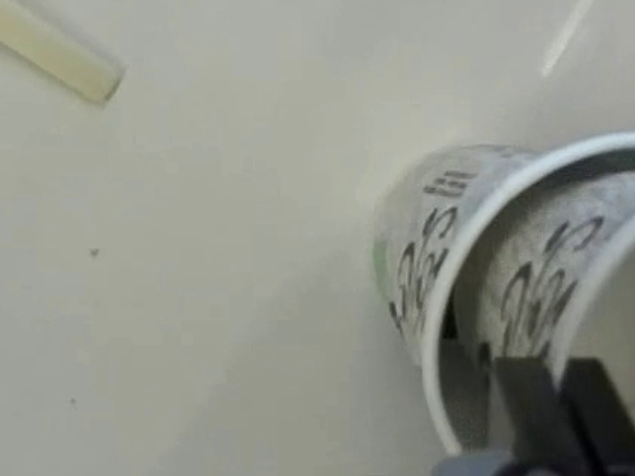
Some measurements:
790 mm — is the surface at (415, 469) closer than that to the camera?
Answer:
yep
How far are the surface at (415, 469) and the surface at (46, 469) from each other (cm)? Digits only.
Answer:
11.6
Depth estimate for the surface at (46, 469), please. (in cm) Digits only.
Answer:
33.4
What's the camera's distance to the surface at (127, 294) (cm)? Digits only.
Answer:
32.7
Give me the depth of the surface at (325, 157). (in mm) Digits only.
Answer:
329
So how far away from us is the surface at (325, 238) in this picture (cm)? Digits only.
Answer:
33.5
